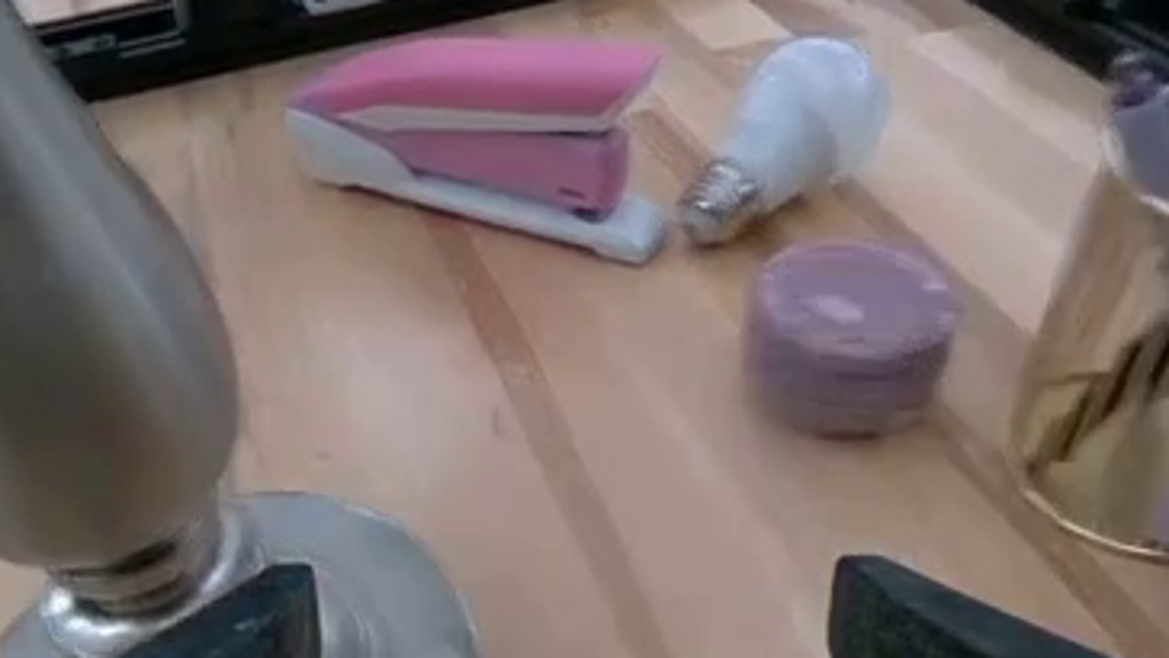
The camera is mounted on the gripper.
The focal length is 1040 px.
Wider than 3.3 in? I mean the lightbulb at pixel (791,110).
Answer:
No.
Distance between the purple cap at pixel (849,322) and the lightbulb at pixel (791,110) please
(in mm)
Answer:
115 mm.
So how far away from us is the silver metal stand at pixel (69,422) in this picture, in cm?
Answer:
15.6 cm.
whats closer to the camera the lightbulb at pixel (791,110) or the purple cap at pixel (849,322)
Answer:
The purple cap.
